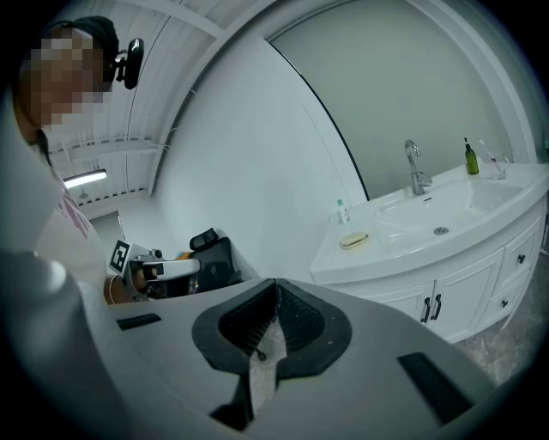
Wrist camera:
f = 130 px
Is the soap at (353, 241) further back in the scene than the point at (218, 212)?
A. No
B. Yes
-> A. No
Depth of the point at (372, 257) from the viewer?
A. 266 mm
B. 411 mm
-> A. 266 mm
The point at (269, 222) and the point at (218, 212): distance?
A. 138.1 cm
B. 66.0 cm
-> B. 66.0 cm
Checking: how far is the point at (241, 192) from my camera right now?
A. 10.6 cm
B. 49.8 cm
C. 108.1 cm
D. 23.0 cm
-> C. 108.1 cm
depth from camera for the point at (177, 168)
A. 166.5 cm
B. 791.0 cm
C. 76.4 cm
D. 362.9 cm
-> A. 166.5 cm
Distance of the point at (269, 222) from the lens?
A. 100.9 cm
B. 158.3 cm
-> A. 100.9 cm
